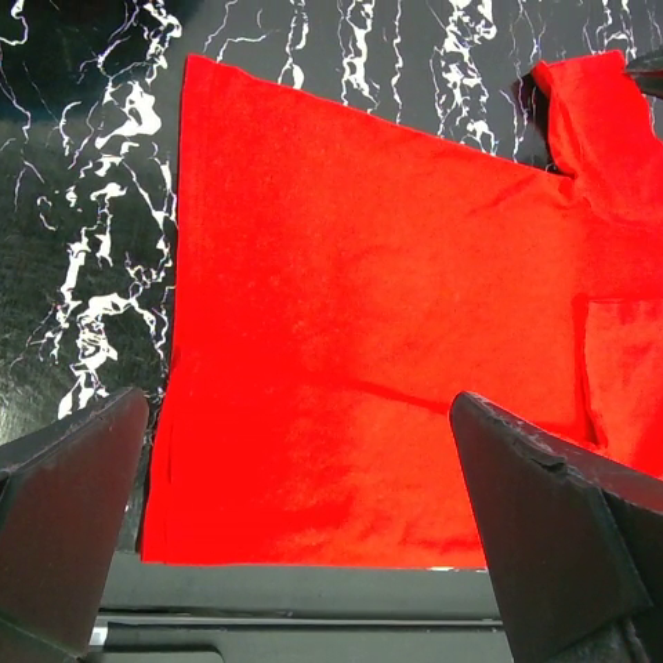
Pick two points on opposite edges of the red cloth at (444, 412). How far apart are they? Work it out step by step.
Actual size ≈ 35.1 cm
Endpoints: (444, 141), (444, 565)
Size in pixels = 565 - 141 = 424 px
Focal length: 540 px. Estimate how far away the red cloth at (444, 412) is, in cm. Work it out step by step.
Depth = focal length · actual size / size in pixels = 540 · 35.1 / 424 = 44.7 cm
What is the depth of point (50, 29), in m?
0.36
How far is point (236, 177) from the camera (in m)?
0.39
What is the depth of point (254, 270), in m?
0.39
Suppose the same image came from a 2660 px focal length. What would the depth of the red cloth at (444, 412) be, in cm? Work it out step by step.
Depth = focal length · actual size / size in pixels = 2660 · 35.1 / 424 = 220.2 cm
